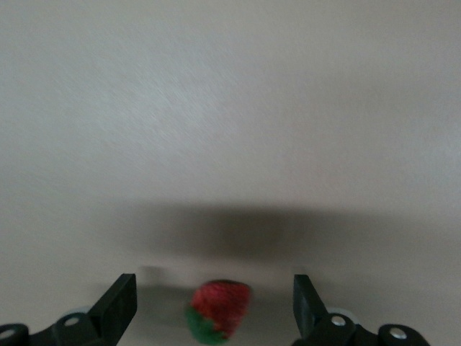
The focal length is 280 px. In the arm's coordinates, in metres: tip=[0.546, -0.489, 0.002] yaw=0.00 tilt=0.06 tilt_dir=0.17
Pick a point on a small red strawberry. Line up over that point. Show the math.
Small red strawberry: at (217, 310)
Spot straight below the gripper: (215, 274)
Gap right in the picture ~ 0.000 m
Gap up in the picture ~ -0.016 m
Picture right, in the arm's axes = (cos(yaw), sin(yaw)) = (cos(0.00), sin(0.00)) = (1.000, 0.000)
Picture up, in the arm's axes = (-sin(yaw), cos(yaw)) = (0.000, 1.000)
Move = gap right * picture right + gap up * picture up = 0.000 * (1.000, 0.000) + (-0.016) * (0.000, 1.000) = (0.000, -0.016) m
New position = tip + move = (0.546, -0.489) + (0.000, -0.016) = (0.546, -0.505) m
Distance to move = sqrt(0.000**2 + (-0.016)**2) = 0.016 m
Lined up before the move (within 0.02 m)? 0.016 < 0.02, so yes
